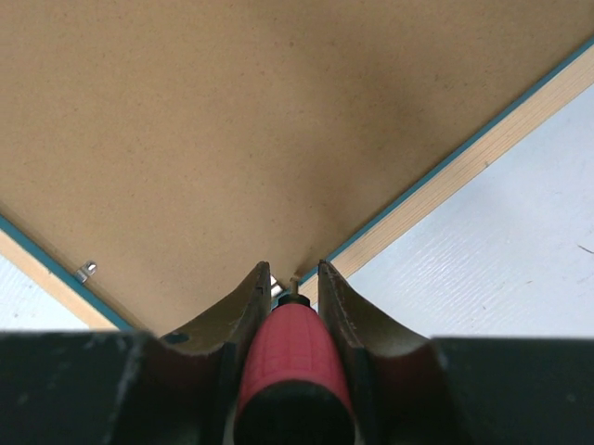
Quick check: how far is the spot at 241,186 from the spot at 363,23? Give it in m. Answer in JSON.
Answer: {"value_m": 0.102}
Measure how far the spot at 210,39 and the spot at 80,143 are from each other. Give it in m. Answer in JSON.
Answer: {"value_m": 0.094}
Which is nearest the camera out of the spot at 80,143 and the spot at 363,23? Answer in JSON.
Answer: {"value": "spot at 363,23"}
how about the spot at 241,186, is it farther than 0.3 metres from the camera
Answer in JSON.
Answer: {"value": false}
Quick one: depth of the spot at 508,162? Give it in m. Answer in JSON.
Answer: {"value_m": 0.196}
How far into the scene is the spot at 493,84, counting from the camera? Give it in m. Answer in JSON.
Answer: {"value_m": 0.176}
